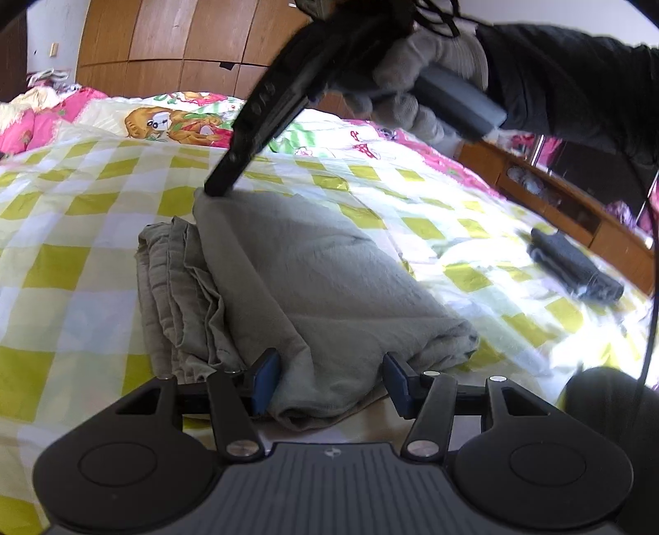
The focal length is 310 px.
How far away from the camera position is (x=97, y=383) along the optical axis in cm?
12.6

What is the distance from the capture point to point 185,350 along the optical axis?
0.452 feet

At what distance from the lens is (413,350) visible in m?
0.147

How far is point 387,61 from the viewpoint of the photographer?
147 mm

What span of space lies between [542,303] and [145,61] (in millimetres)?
2426

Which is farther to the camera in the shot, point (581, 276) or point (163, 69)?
point (163, 69)

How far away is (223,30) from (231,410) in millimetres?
2359

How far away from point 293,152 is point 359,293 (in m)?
0.523

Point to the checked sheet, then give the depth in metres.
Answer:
[78, 263], 0.189 metres

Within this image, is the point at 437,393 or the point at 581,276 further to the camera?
the point at 581,276

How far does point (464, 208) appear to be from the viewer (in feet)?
1.882

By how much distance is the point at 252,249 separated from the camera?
17.8cm

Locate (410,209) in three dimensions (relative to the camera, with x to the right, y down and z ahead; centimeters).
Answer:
(13.2, -12.0, 47.6)

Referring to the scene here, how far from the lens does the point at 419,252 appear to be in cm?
36.6

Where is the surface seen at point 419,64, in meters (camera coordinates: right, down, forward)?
(0.056, -0.136, 0.148)

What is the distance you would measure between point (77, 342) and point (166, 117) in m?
0.679

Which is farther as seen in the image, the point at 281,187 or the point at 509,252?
the point at 509,252

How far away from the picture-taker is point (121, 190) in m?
0.289
